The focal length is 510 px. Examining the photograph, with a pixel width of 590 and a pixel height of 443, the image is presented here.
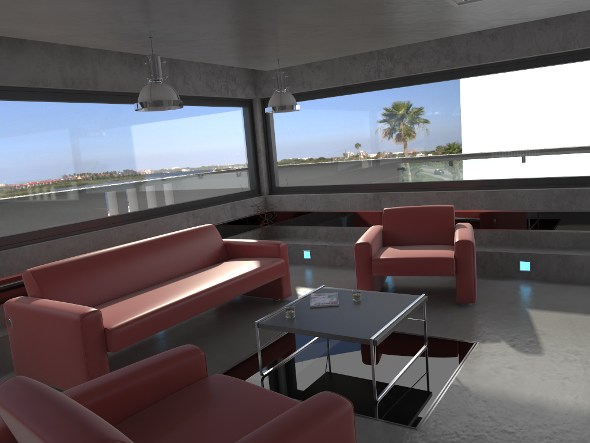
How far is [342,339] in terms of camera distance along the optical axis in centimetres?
339

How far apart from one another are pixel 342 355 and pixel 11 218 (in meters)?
3.36

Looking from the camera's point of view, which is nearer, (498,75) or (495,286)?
(495,286)

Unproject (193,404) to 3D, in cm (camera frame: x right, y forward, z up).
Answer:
(-48, 243, -87)

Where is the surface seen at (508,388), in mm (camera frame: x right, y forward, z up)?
(1404, 3360, -1097)

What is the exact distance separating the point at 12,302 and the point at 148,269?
1.25m

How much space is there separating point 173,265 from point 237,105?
3208mm

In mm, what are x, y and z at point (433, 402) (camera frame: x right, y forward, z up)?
(885, 3265, -1154)

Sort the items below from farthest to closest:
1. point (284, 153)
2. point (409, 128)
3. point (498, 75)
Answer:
point (284, 153)
point (409, 128)
point (498, 75)

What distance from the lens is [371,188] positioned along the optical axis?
23.5 feet

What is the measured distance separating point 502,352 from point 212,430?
2587 mm

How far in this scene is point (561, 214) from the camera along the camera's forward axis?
19.0ft

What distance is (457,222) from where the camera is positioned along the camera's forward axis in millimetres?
6447

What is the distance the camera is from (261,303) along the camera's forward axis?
18.6ft

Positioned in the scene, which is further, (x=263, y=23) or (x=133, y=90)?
(x=133, y=90)

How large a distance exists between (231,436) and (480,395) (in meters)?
1.88

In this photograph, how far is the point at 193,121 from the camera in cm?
690

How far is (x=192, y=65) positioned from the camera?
6.65 metres

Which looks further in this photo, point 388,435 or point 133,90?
point 133,90

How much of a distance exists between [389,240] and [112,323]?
10.7 feet

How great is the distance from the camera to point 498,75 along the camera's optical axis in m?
6.08

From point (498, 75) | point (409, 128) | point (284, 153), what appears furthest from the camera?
point (284, 153)

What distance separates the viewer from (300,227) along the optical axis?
775cm
